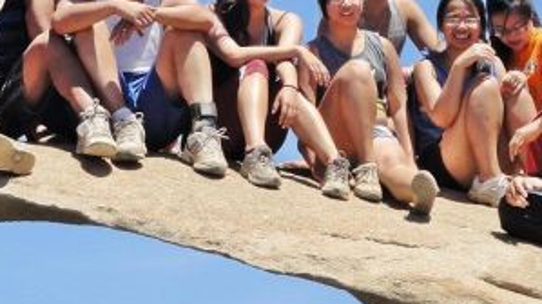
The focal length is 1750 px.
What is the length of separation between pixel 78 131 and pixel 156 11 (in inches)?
28.7

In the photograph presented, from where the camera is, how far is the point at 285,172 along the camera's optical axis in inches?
383

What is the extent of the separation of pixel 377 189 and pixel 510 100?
861mm

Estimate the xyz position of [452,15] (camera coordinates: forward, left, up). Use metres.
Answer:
(9.75, -1.01, 0.76)

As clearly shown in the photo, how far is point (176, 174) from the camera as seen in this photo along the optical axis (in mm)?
9199

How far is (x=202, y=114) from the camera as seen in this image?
29.6 ft

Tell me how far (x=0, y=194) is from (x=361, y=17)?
2.58 metres

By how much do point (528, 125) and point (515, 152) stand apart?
0.15 metres

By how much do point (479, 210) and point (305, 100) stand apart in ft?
3.94

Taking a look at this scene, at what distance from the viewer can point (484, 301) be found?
29.0 feet

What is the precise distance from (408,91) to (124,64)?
1711 millimetres

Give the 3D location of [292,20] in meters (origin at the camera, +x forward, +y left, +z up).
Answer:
(9.41, -0.12, 0.71)

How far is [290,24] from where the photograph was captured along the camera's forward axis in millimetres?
9383

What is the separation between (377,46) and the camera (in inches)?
381

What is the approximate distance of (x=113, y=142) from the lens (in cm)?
878

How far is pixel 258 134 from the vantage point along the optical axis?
9.17 m

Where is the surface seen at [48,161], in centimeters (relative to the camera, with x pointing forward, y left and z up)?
(908, 116, -5)

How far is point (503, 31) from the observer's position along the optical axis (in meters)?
9.90
